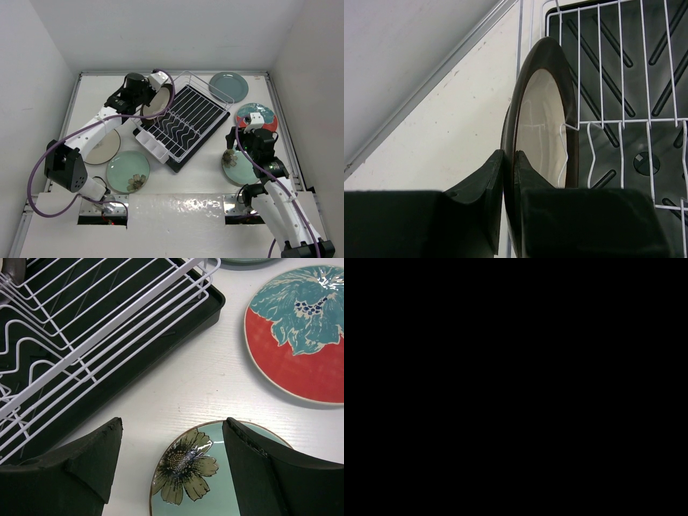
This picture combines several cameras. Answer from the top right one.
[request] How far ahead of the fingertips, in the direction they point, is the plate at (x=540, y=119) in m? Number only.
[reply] 0.062
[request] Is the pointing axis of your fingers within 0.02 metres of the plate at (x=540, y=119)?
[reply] nope
